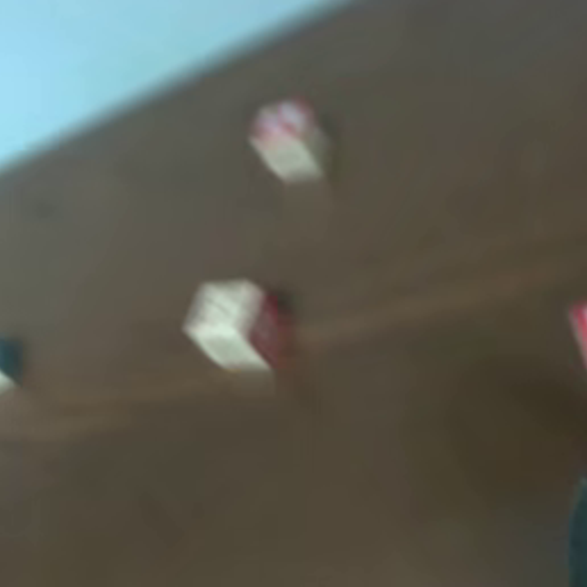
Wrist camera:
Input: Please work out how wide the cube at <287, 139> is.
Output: Approx. 3.8 centimeters
